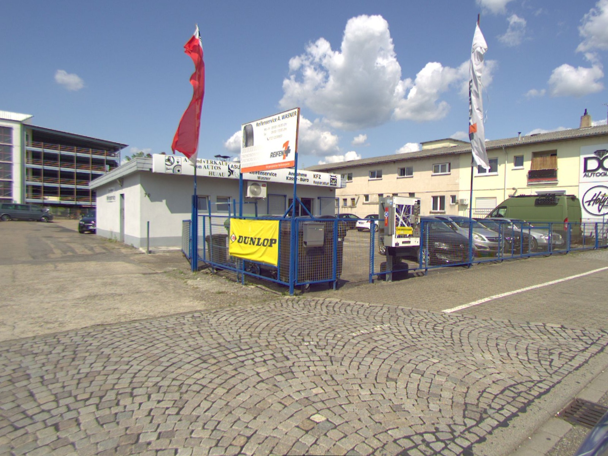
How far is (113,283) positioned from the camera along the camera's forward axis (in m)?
7.97

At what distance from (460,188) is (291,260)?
31164mm

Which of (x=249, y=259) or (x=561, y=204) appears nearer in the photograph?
(x=249, y=259)

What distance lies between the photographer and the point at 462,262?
9838mm

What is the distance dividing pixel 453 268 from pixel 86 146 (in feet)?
275

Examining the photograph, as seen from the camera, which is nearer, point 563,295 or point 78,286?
point 563,295

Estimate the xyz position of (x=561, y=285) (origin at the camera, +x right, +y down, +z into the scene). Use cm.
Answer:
(555, 120, 792)

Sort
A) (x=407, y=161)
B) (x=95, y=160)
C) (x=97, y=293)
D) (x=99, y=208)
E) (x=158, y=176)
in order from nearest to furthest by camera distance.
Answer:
(x=97, y=293)
(x=158, y=176)
(x=99, y=208)
(x=407, y=161)
(x=95, y=160)

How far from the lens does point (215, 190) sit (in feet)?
51.2

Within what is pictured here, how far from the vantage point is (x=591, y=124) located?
28771mm

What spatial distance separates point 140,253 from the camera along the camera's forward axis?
1325 centimetres

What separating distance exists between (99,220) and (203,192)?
7703 millimetres

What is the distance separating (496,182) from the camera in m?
31.3

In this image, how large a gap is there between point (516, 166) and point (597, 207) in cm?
644

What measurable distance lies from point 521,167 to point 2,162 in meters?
72.6

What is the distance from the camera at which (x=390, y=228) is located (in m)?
7.77

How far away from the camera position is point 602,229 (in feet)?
69.5

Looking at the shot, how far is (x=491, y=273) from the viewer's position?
9.17 metres

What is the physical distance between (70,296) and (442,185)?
3397cm

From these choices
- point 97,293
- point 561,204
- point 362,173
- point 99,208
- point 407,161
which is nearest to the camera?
point 97,293

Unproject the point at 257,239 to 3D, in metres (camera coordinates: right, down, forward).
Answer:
(-0.91, 0.22, 7.53)

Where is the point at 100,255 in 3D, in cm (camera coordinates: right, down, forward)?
(-647, 85, 1226)

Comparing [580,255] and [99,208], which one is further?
[99,208]
